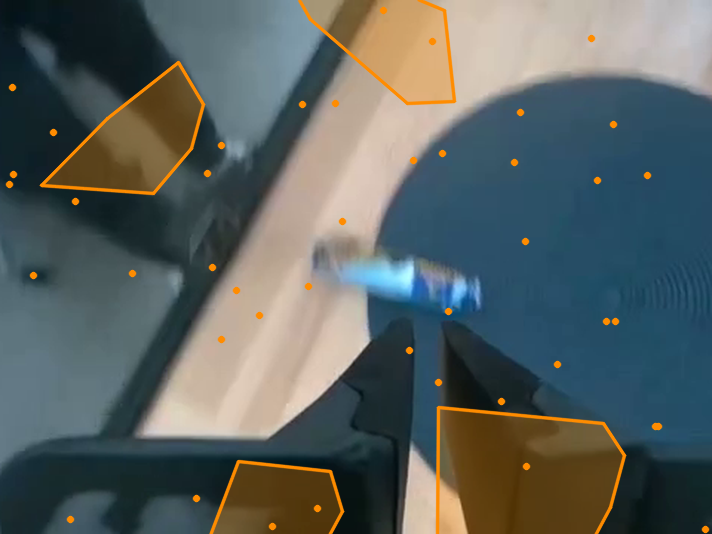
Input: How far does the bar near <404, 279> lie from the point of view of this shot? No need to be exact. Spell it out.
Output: thirty-five centimetres
